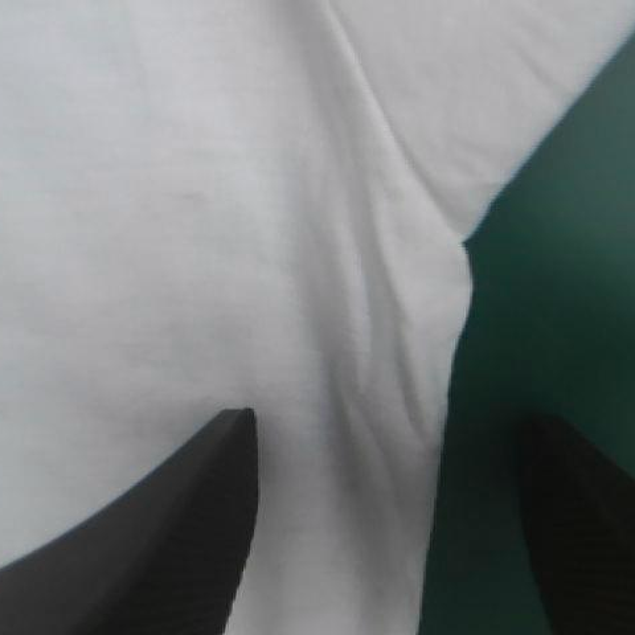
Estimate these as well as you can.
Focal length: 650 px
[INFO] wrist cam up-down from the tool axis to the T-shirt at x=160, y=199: Up by 2 inches
